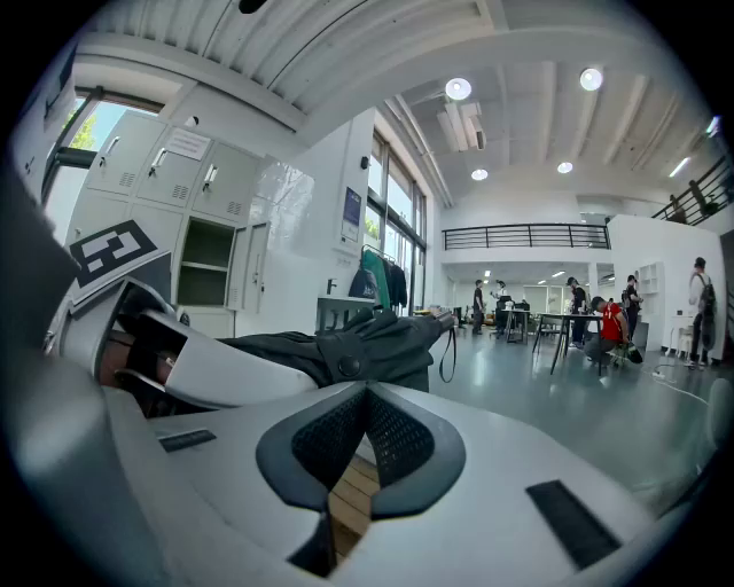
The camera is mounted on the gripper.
[INFO] farther target (the surface at (345, 268), the surface at (515, 253)): The surface at (515, 253)
[INFO] farther target (the surface at (499, 337), the surface at (489, 298)): The surface at (489, 298)
[INFO] farther target (the surface at (381, 142), the surface at (473, 266)): The surface at (473, 266)
[INFO] the surface at (405, 420) depth estimate: 0.07 metres
[INFO] the surface at (345, 268) to the surface at (489, 298) dist: 4.90 metres
